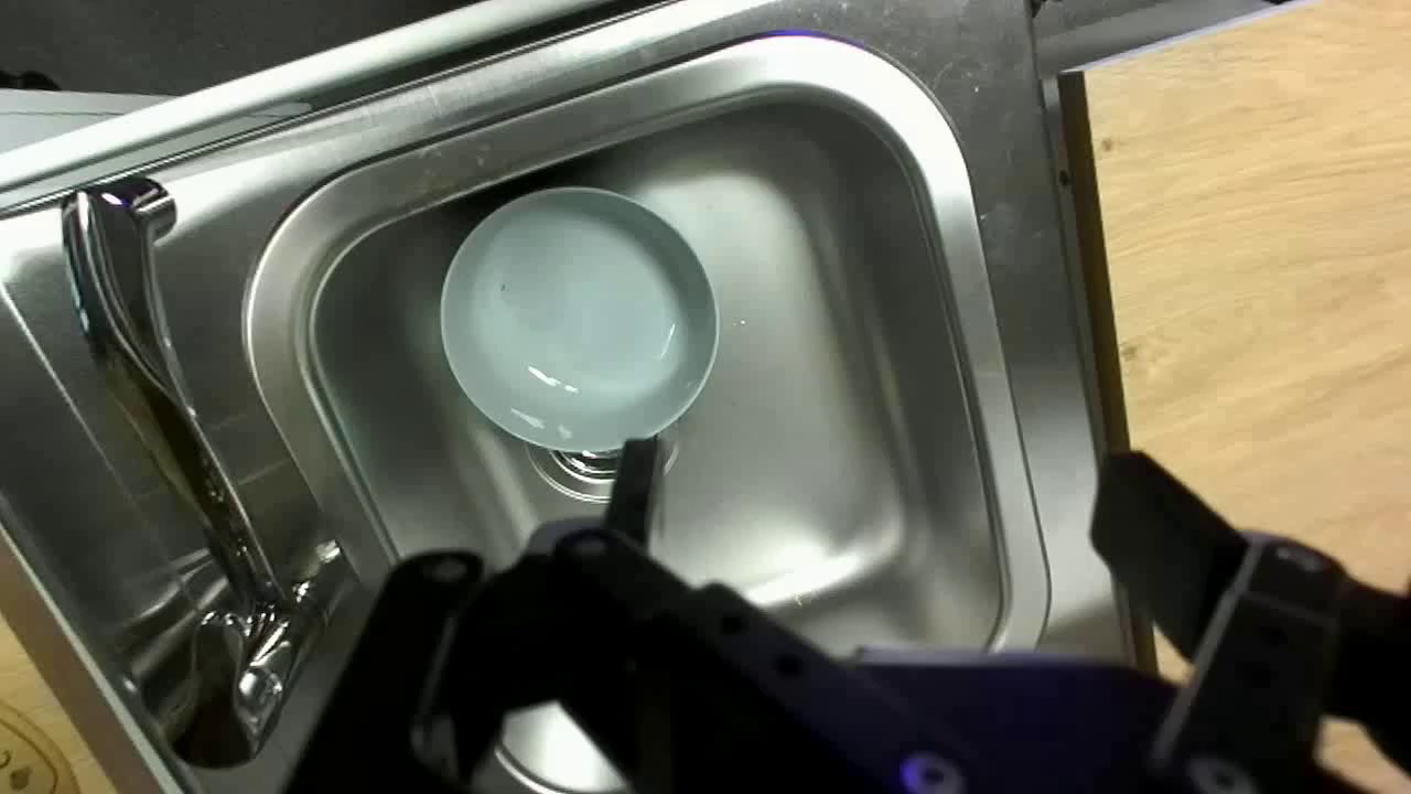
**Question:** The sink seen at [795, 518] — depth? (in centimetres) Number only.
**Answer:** 64.1

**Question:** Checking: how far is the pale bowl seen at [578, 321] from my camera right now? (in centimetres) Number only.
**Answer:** 57.2

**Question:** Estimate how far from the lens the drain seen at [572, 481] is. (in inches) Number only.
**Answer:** 24.1

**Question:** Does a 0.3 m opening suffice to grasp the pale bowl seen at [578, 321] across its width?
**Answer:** Yes.

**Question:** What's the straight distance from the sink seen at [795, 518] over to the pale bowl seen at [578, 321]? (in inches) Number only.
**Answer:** 9.1

